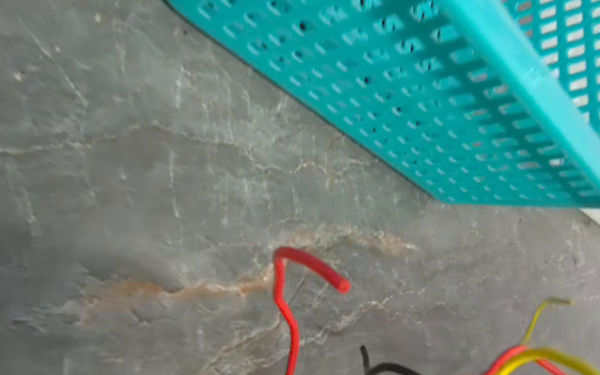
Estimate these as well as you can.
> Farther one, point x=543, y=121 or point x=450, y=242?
Of point x=543, y=121 and point x=450, y=242, the more distant from the viewpoint is point x=450, y=242.
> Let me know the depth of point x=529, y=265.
In camera coordinates, point x=529, y=265 has a depth of 369mm.
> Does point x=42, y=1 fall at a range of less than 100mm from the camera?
no
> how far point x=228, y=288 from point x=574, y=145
Point x=574, y=145 lies at a distance from point x=228, y=288 of about 124mm.
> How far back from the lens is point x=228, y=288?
Point x=228, y=288 sits 185mm from the camera.
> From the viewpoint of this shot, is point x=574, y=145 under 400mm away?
yes
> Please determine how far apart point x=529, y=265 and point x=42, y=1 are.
The estimated distance from point x=42, y=1 to point x=529, y=265 is 339mm.
